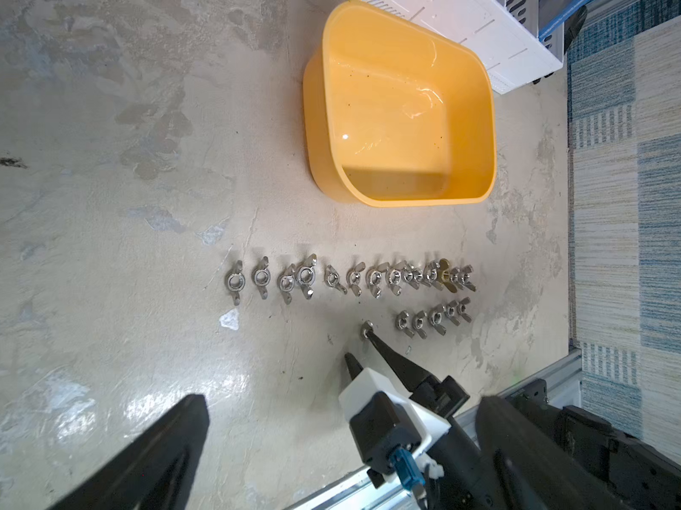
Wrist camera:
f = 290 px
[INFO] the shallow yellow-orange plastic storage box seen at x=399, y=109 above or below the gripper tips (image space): above
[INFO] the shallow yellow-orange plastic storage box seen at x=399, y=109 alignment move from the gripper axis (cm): right by 6.6 and up by 7.2
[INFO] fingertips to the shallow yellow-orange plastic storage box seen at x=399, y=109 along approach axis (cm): 32.4
